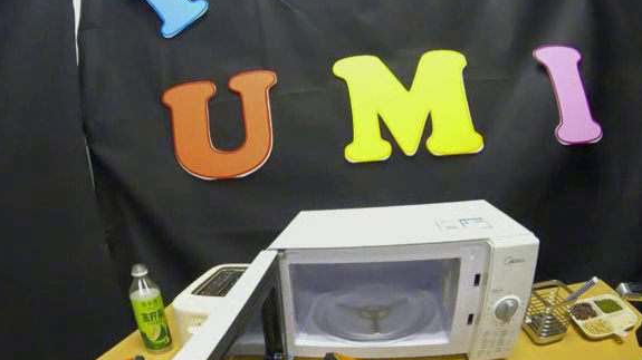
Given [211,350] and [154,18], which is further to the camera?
[154,18]

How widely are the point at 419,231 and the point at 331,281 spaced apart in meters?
0.261

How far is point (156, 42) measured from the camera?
882 mm

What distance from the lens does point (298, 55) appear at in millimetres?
875

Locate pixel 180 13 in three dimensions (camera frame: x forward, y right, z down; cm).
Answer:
(87.1, -37.3, -55.8)

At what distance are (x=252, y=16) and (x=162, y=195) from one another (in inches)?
24.14

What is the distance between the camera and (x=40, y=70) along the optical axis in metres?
0.710

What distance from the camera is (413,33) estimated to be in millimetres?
851

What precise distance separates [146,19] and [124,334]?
1093 millimetres

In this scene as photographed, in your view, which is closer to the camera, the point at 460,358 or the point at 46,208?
the point at 460,358

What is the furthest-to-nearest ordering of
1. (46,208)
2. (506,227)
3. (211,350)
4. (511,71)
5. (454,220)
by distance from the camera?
(511,71) > (46,208) > (454,220) > (506,227) > (211,350)

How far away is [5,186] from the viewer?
61.3cm

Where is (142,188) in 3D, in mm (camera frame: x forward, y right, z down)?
(865, -473, 22)

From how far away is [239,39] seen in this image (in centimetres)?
87.9

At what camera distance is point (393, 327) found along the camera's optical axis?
1.914ft

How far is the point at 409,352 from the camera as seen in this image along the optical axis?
0.532m

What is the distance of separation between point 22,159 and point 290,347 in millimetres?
807

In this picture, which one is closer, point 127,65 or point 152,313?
point 152,313

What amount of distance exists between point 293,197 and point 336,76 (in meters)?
0.367

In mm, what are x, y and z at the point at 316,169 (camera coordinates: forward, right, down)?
(885, -10, -28)

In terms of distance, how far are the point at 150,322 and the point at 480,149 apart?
868 millimetres

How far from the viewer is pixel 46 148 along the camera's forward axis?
0.722 meters

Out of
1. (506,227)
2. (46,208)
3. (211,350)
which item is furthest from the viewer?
(46,208)
